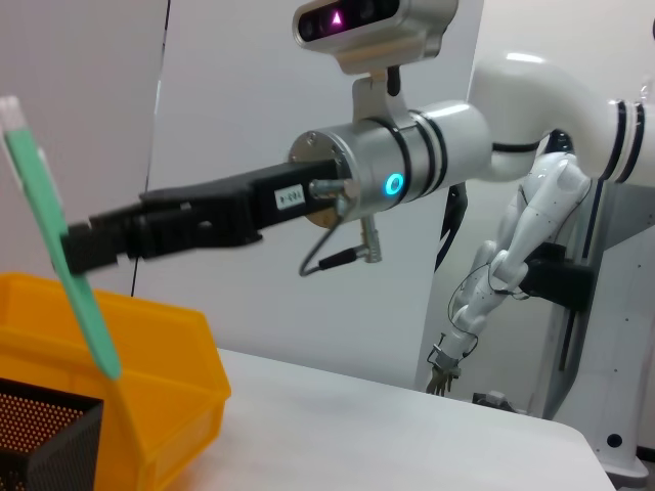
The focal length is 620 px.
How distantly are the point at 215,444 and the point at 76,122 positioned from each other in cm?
47.6

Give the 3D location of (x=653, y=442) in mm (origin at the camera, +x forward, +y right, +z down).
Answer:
(2676, 1415, 829)

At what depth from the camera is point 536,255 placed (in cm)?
193.7

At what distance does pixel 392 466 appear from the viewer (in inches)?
22.19

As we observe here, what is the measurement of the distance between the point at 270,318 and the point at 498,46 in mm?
1944

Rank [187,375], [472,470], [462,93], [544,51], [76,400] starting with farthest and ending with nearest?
1. [544,51]
2. [462,93]
3. [472,470]
4. [187,375]
5. [76,400]

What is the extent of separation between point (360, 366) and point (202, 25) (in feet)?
1.606

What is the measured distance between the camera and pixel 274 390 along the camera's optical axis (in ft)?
2.325

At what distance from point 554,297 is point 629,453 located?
0.555m

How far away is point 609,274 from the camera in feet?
6.236

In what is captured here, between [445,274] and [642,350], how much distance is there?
2.708 feet

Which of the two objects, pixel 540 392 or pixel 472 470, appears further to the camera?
pixel 540 392

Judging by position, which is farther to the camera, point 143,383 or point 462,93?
point 462,93

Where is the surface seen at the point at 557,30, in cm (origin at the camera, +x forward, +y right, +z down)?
(238.0, 89.3, -82.5)

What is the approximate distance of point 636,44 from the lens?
2.377 meters

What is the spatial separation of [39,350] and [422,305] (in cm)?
52.3

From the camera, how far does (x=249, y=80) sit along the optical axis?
805 millimetres

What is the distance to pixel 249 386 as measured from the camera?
2.319ft

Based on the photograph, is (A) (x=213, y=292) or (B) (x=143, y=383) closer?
(B) (x=143, y=383)

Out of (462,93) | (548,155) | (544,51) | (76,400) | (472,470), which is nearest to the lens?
(76,400)

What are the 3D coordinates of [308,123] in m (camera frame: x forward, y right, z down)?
(0.805, -0.016, -0.161)

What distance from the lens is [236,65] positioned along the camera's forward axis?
31.64 inches

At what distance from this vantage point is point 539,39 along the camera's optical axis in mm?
2391
